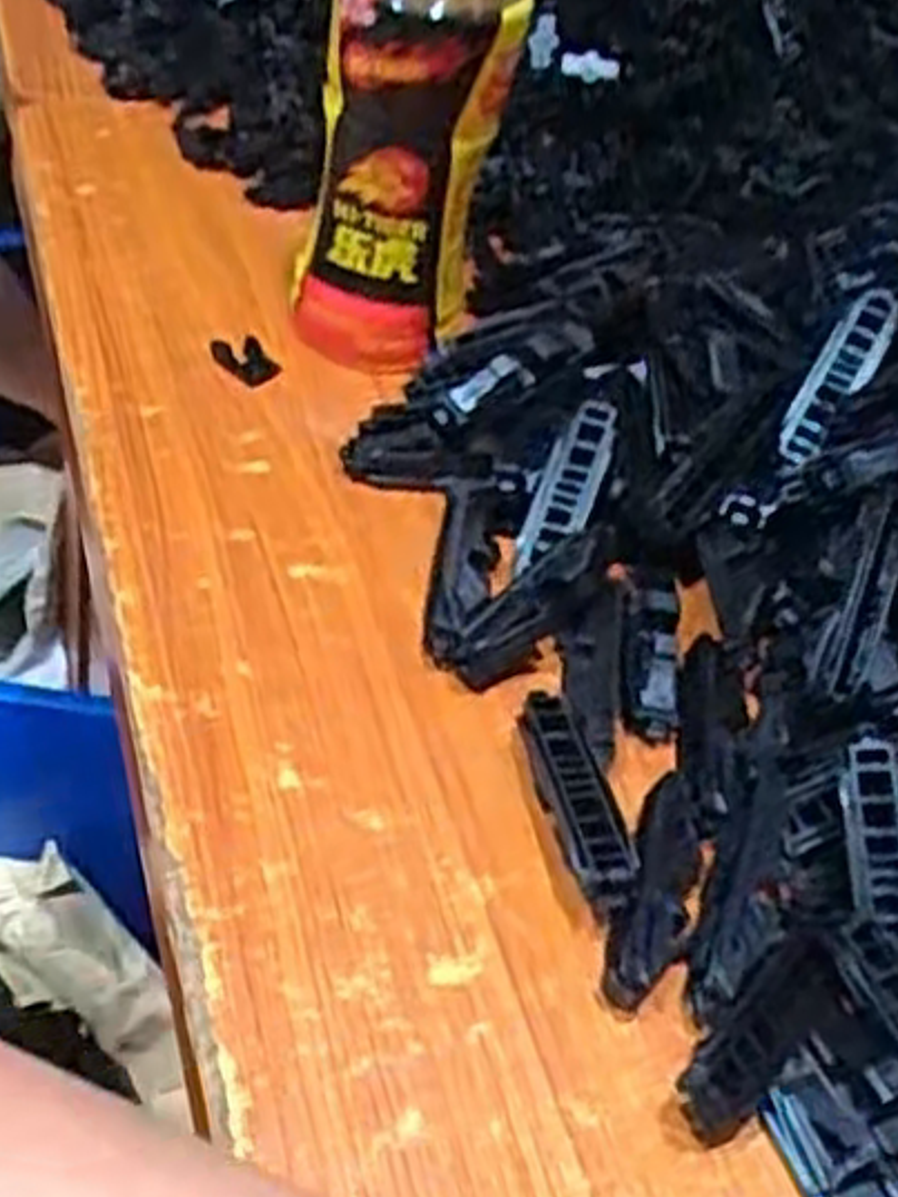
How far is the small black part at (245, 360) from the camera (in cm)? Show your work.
Edges: (217, 339), (257, 388)
True size: about 2.5 cm
Size in pixels = sqrt((257 - 217)^2 + (388 - 339)^2) = 63 px
Focal length: about 1440 px
Distance from the camera = focal length * true size / size in pixels = 1440 * 2.5 / 63 = 57.1 cm
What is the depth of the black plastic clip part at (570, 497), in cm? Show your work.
Edges: (591, 397), (522, 573)
True size: about 6.7 cm
Size in pixels = sqrt((591 - 522)^2 + (573 - 397)^2) = 189 px
Distance from the camera = focal length * true size / size in pixels = 1440 * 6.7 / 189 = 51.0 cm
